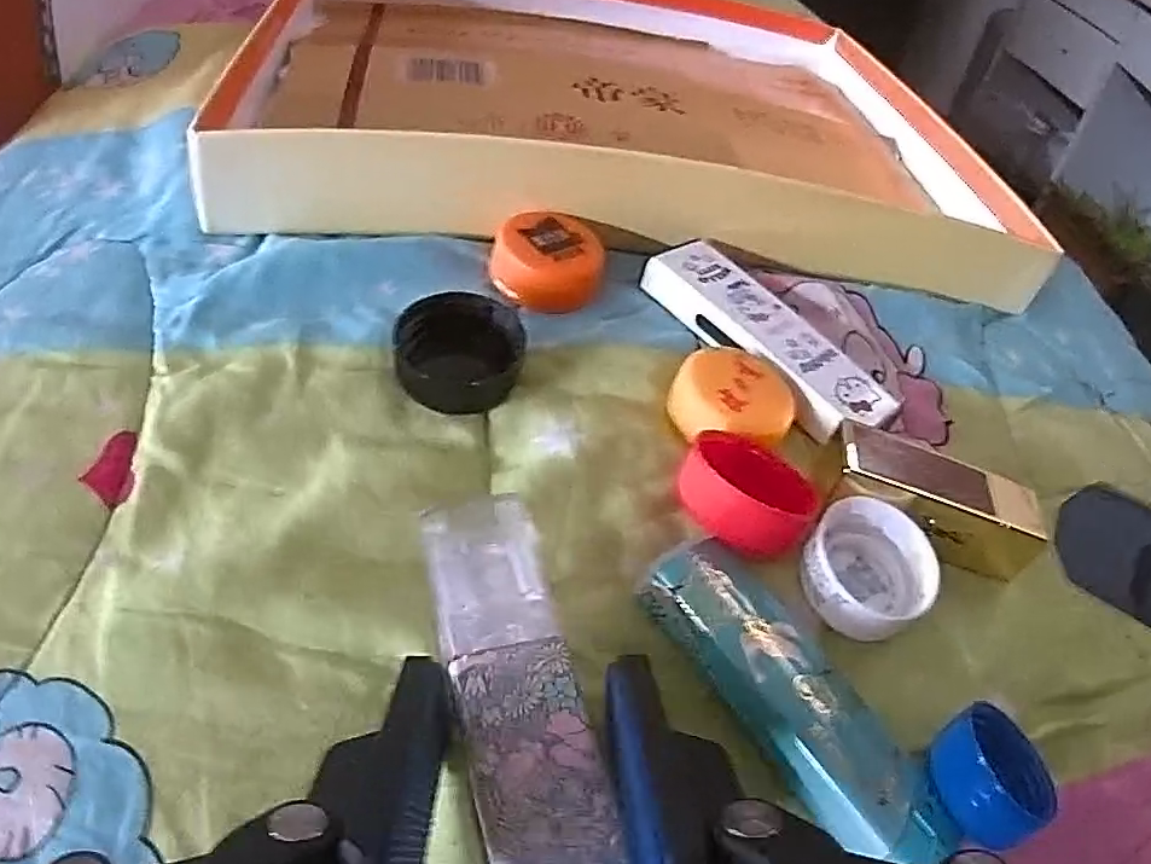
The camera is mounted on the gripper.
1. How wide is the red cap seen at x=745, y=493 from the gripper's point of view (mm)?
30 mm
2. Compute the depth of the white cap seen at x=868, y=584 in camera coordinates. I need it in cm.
15.0 cm
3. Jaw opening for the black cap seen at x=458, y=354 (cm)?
3.0 cm
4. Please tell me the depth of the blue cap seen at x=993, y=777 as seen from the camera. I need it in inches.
4.2 in
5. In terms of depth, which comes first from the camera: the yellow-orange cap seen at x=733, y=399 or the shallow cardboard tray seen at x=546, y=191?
The yellow-orange cap
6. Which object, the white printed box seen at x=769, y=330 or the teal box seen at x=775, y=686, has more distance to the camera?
The white printed box
